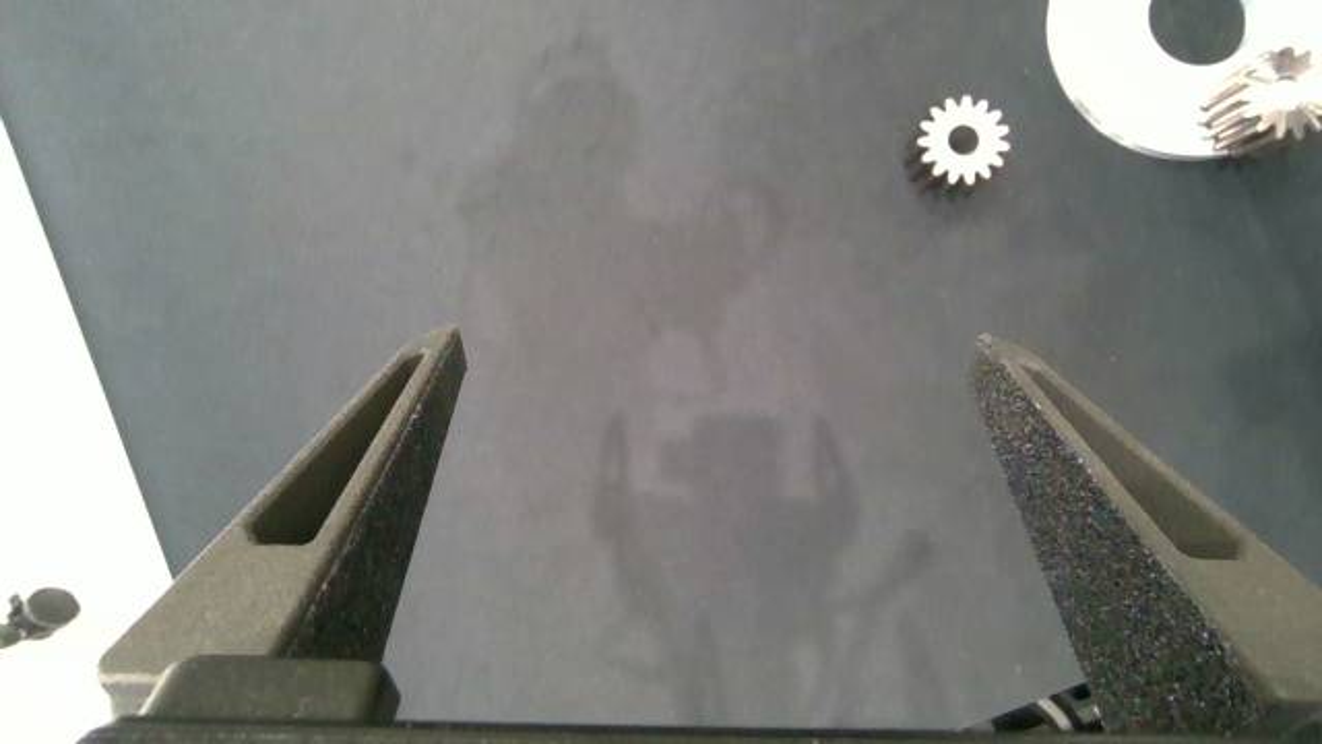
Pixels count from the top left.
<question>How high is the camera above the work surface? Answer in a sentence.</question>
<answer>It's 349 millimeters up.</answer>
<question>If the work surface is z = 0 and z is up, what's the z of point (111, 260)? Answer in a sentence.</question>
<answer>It's 0 millimeters up.</answer>
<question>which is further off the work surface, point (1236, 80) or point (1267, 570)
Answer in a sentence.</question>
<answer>Point (1267, 570) is higher.</answer>
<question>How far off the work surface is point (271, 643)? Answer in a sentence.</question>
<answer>It's 286 millimeters up.</answer>
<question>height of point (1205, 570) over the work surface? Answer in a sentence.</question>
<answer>Its height is 270 millimeters.</answer>
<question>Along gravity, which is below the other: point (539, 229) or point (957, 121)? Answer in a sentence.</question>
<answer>It's point (539, 229).</answer>
